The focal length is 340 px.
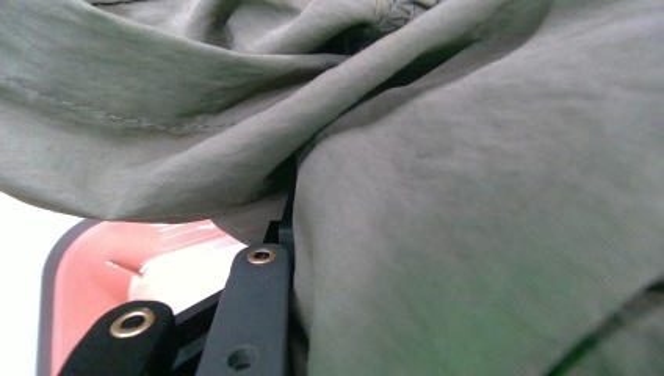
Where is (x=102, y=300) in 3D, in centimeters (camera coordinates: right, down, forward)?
(-16.7, 8.1, 24.5)

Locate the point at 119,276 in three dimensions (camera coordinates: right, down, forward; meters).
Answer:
(-0.168, 0.070, 0.266)

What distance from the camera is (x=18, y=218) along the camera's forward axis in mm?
310

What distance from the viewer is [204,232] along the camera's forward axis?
29.7 centimetres

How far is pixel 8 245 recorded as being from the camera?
0.300m

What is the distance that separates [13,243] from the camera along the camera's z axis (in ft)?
0.986

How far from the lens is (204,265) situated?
288 mm

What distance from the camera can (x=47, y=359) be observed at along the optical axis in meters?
0.185

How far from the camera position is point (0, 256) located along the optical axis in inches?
11.63

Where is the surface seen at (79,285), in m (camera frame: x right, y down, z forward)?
(-0.169, 0.065, 0.225)

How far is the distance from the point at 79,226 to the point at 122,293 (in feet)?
0.255

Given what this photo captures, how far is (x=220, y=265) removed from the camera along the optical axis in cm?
29.0

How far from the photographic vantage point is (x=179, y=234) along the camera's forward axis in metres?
0.291
